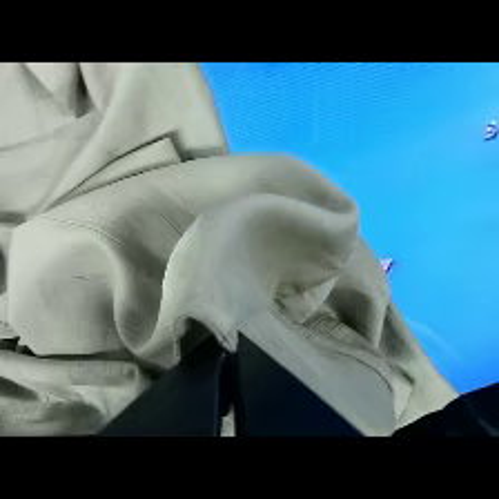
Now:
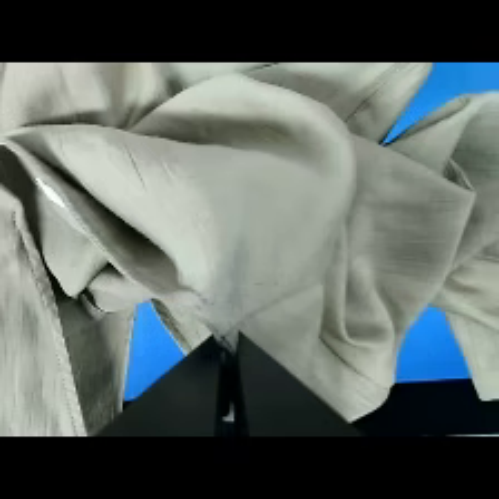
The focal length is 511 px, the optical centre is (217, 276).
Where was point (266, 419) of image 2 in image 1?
on the gripper
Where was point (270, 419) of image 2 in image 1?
on the gripper
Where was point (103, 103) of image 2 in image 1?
out of view
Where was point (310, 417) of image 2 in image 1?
on the gripper
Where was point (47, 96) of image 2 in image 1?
out of view
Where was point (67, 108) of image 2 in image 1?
out of view
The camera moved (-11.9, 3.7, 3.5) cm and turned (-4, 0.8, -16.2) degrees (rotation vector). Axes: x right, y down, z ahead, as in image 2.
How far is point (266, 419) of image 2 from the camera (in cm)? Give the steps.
Same point in image 1: it moves with the camera, so can't triangulate
Estimated depth ≈ 13.0 cm
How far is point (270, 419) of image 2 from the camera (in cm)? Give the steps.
Same point in image 1: it moves with the camera, so can't triangulate
Estimated depth ≈ 13.0 cm
